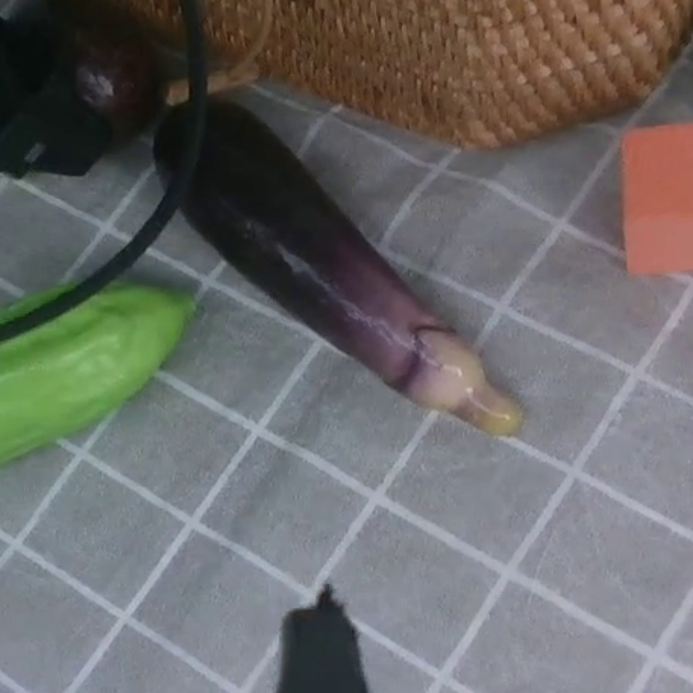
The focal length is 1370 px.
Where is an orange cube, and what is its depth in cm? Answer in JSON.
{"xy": [677, 158], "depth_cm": 43.9}
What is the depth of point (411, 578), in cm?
43.6
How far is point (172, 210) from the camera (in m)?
0.47
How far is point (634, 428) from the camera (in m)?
0.44
